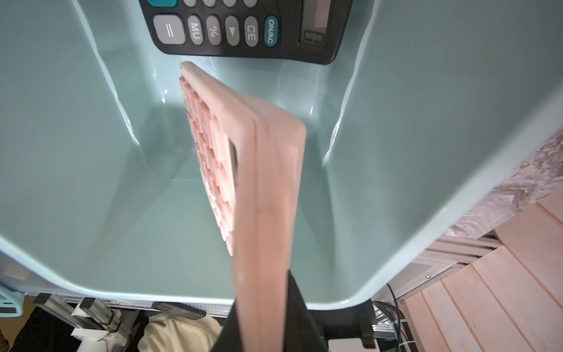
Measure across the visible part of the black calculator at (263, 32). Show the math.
Physical span ≈ 14.4 cm
Endpoints: (149, 32), (343, 32)
Span in the image = 343 − 149 = 194 px
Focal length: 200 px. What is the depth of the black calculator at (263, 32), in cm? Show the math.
Depth = focal length × physical span ÷ span in the image = 200 × 14.4 ÷ 194 = 14.8 cm
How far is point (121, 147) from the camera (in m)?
0.172
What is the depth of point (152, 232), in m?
0.163
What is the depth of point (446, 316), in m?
0.457
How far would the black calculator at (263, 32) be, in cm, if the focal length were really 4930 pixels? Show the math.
Depth = focal length × physical span ÷ span in the image = 4930 × 14.4 ÷ 194 = 365.9 cm
